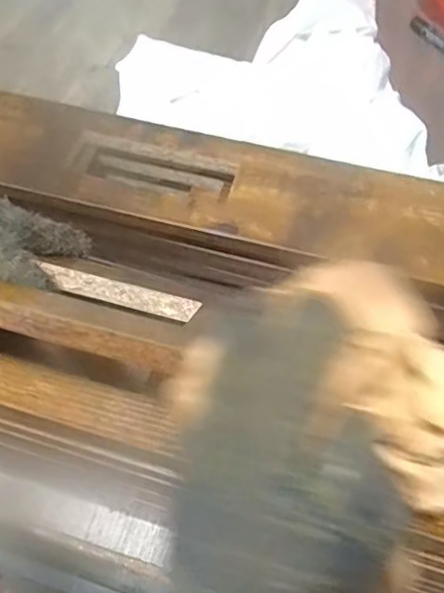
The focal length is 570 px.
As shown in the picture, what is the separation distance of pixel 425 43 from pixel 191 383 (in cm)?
65.4

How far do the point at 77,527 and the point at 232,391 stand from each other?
23.5 cm

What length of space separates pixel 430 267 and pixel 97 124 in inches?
10.99

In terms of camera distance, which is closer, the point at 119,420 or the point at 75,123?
the point at 119,420

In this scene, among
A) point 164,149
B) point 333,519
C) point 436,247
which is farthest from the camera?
point 164,149

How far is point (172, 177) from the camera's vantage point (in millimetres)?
485

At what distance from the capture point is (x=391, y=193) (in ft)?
1.46

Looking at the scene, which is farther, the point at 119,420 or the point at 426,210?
the point at 426,210

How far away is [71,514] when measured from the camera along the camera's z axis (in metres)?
0.39

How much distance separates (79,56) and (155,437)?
0.55 m

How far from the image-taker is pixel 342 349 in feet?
0.67

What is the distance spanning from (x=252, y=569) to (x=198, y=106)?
52.4 cm

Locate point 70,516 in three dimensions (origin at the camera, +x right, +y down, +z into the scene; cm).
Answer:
(-10.6, 15.4, 38.4)

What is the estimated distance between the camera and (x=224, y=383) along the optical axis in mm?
216

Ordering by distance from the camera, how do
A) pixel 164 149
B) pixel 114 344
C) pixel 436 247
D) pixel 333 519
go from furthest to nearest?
1. pixel 164 149
2. pixel 436 247
3. pixel 114 344
4. pixel 333 519

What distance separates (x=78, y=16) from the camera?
0.74m

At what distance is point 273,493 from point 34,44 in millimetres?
686

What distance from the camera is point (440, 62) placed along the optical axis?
0.72 metres

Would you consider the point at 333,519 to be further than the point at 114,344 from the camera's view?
No

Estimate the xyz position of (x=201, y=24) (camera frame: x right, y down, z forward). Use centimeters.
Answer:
(-2.7, -33.7, 76.1)

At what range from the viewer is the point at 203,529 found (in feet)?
0.65

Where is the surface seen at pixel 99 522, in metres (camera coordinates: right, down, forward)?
(-0.085, 0.158, 0.383)

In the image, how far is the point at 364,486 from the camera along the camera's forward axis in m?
0.19
